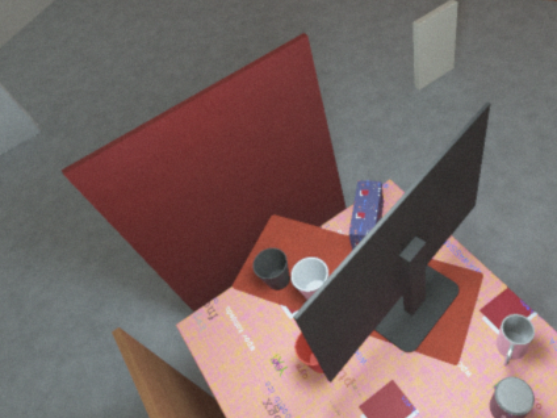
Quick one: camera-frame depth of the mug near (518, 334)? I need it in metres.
approx. 1.07 m
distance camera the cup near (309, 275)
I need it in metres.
approx. 1.27 m
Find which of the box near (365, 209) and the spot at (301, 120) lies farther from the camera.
the spot at (301, 120)
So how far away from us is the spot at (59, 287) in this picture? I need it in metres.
approx. 2.32 m
